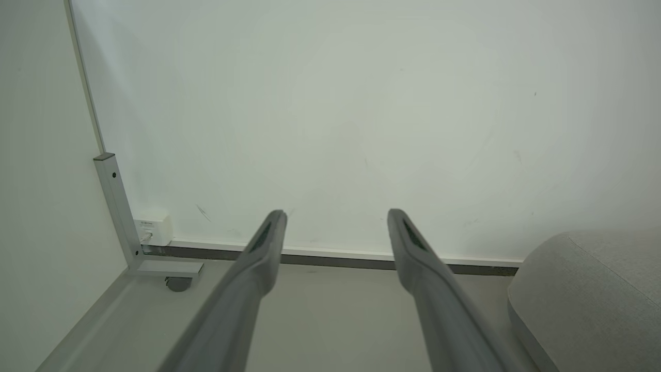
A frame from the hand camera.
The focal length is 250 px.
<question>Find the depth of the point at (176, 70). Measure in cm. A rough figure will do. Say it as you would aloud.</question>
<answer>Fifty-seven centimetres</answer>
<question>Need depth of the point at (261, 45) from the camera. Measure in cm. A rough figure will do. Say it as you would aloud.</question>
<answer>Fifty-six centimetres</answer>
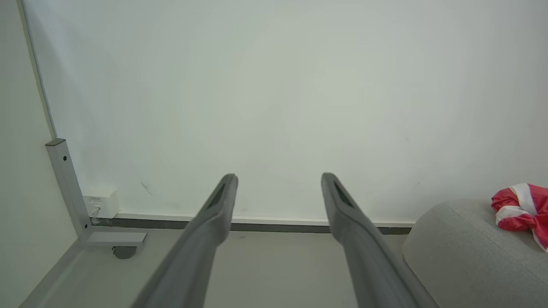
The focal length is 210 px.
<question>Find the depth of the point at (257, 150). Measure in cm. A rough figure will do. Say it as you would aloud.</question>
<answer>Sixty-eight centimetres</answer>
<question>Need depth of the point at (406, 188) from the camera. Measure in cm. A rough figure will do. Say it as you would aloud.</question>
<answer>Eighty-one centimetres</answer>
